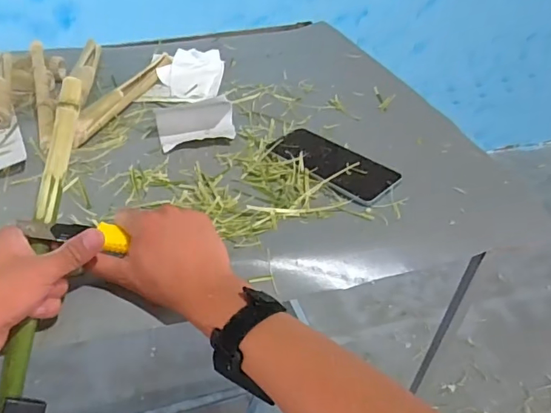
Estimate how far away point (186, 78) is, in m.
0.747
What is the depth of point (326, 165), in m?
0.580
